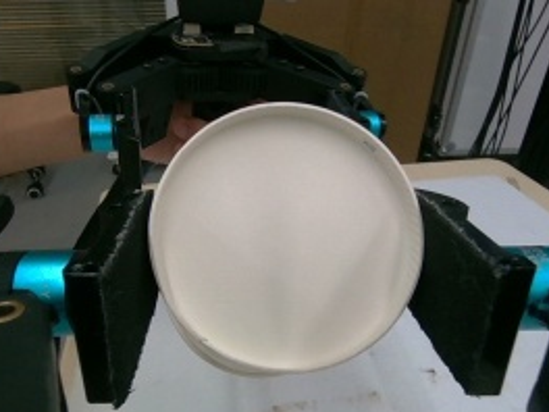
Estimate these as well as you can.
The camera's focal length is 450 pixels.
Prompt: Please check if the paper cup's width goes beyond 10cm.
[a] No [b] Yes
Response: a

Prompt: Estimate depth: the paper cup.
[a] 2.7cm [b] 4.1cm [c] 6.3cm [d] 9.6cm
Response: d

